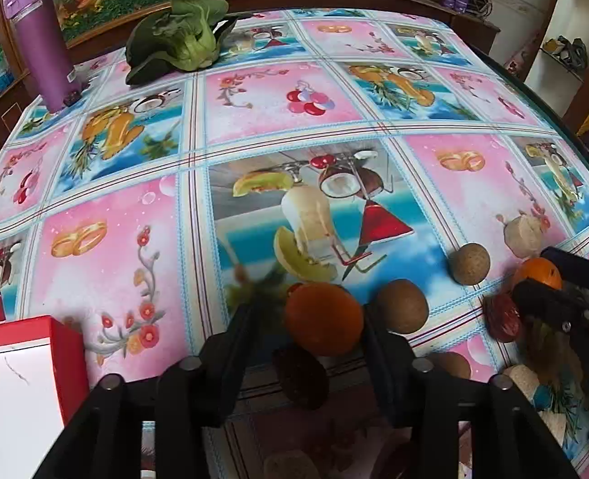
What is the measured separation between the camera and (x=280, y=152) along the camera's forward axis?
183 millimetres

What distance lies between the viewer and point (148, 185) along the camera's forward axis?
0.168 meters

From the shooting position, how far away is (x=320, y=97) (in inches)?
8.79

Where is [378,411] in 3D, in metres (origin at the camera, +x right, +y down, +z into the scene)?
(0.037, 0.076, 0.103)

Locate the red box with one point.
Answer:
(4, 401)

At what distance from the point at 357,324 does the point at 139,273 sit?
0.380ft

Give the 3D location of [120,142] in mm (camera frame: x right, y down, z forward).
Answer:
(-149, -83, 195)

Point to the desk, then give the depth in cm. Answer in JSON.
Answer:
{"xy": [263, 133], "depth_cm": 19.5}

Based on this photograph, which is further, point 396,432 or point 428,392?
point 396,432

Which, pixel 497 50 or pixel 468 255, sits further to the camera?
pixel 497 50

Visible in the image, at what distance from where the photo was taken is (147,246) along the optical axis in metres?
0.145

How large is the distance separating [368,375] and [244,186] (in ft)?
0.412

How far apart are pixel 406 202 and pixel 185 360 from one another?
14.8cm

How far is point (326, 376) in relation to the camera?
104 mm

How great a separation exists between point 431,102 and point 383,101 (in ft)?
0.196

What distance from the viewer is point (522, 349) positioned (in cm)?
11.2

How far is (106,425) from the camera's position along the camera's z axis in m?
0.048

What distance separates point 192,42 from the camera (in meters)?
0.223

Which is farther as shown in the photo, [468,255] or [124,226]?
[124,226]
